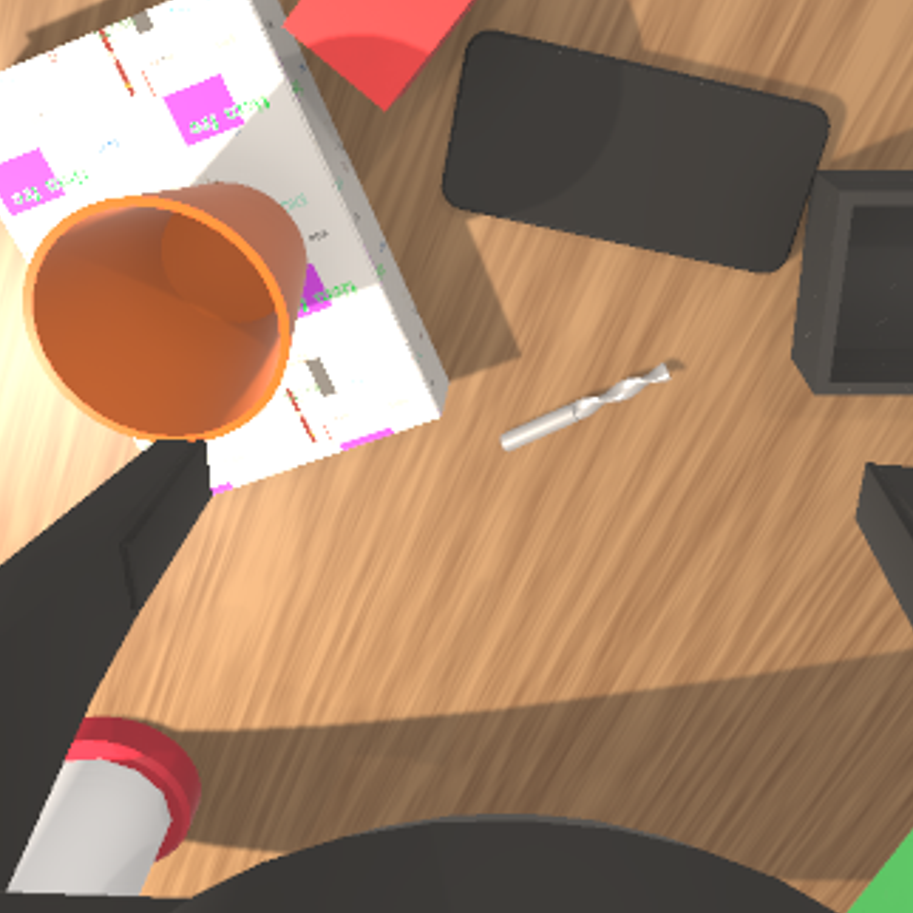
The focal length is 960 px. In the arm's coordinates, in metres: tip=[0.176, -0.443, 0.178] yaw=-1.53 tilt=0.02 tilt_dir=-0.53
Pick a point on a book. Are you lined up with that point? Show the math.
Book: at (236, 126)
Spot straight below the gripper: (540, 180)
Offset right in the image ≈ -0.110 m
Offset up in the image ≈ 0.022 m
Image right, in the arm's axes = (cos(yaw), sin(yaw)) = (cos(-1.53), sin(-1.53)) = (0.041, -0.999)
Image up, in the arm's axes = (-sin(yaw), cos(yaw)) = (0.999, 0.041)
Move = offset right × image right + offset up × image up = -0.110 × (0.041, -0.999) + 0.022 × (0.999, 0.041) = (0.017, 0.111) m
Goal = tip + move = (0.176, -0.443) + (0.017, 0.111) = (0.193, -0.332) m
Distance to move = √(0.017² + 0.111²) = 0.112 m
Lined up (within 0.02 m)? 0.112 ≥ 0.02, so no
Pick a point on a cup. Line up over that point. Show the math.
Cup: at (168, 307)
Spot straight below the gripper: (540, 180)
Offset right in the image ≈ -0.137 m
Offset up in the image ≈ -0.043 m
Image right, in the arm's axes = (cos(yaw), sin(yaw)) = (cos(-1.53), sin(-1.53)) = (0.041, -0.999)
Image up, in the arm's axes = (-sin(yaw), cos(yaw)) = (0.999, 0.041)
Move = offset right × image right + offset up × image up = -0.137 × (0.041, -0.999) + (-0.043) × (0.999, 0.041) = (-0.049, 0.135) m
Goal = tip + move = (0.176, -0.443) + (-0.049, 0.135) = (0.127, -0.308) m
Distance to move = √((-0.049)² + 0.135²) = 0.144 m
Lined up before the move (within 0.02 m)? 0.144 ≥ 0.02, so no
